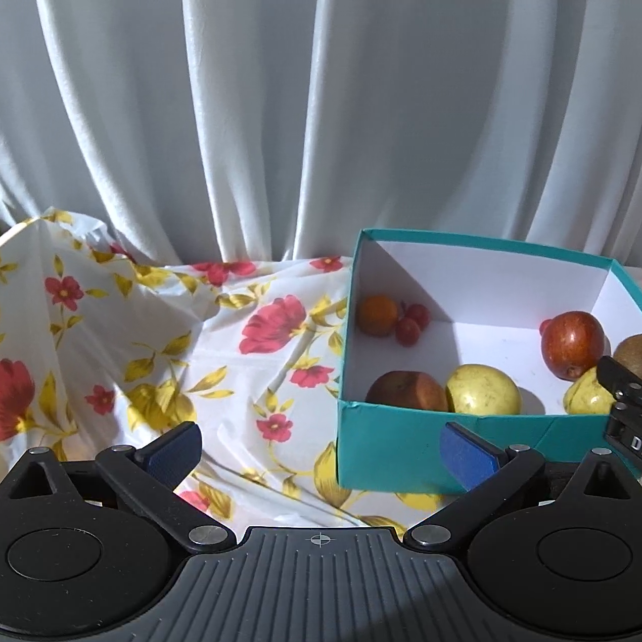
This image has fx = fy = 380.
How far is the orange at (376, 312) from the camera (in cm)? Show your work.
Actual size ~ 4.3 cm
Opposite edges: (374, 336), (379, 294)
Size in the image = sqrt((379 - 374)**2 + (336 - 294)**2) = 42 px
Distance = focal length * actual size / size in the image = 380 * 4.3 / 42 = 38.9 cm
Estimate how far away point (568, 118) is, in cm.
35.5
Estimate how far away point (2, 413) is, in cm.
23.4
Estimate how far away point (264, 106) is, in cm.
35.9
